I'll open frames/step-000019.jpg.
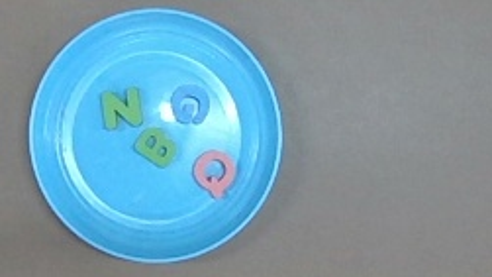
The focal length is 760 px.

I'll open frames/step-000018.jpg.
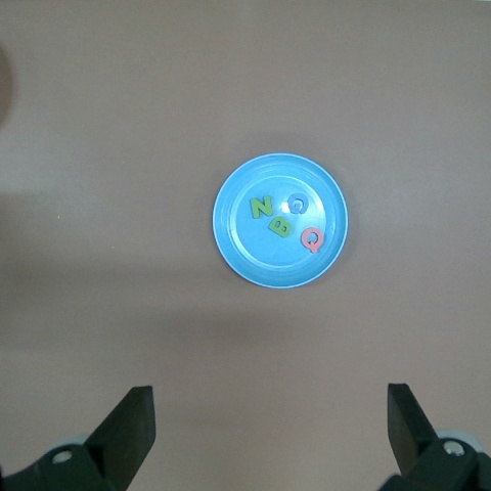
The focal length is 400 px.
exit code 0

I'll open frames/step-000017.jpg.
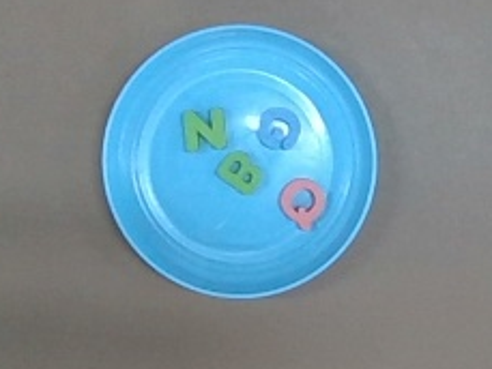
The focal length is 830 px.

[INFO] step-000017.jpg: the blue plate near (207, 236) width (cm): 20
